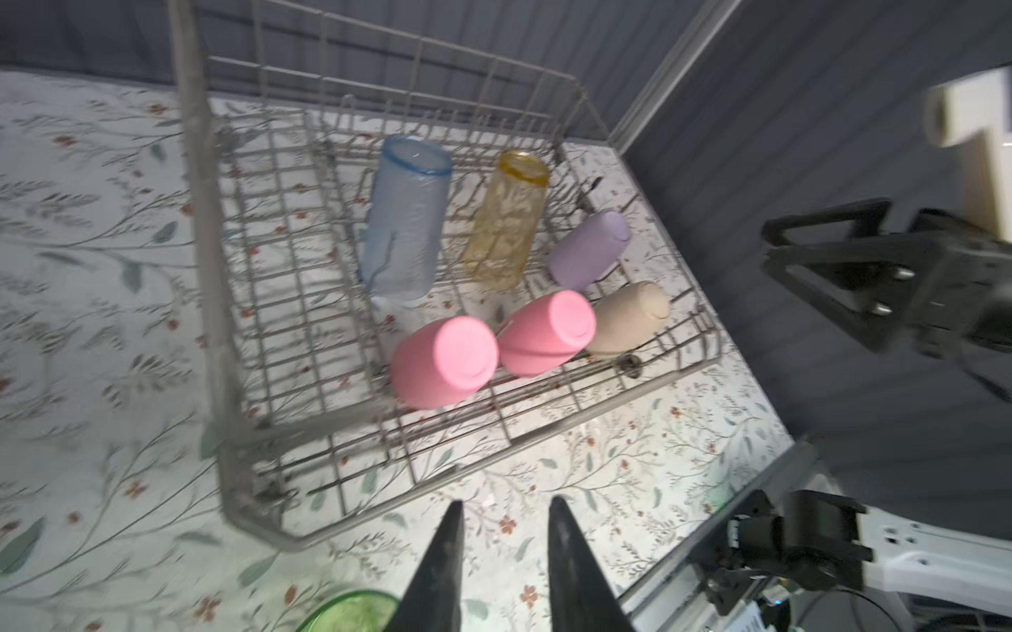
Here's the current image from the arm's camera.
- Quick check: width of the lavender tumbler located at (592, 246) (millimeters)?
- roughly 67 millimeters
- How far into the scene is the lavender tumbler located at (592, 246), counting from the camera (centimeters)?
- roughly 47.2 centimeters
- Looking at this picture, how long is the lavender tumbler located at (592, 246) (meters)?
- roughly 0.124 meters
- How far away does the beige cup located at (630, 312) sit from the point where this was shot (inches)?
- roughly 16.8 inches
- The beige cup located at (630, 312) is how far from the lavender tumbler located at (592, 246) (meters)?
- roughly 0.101 meters
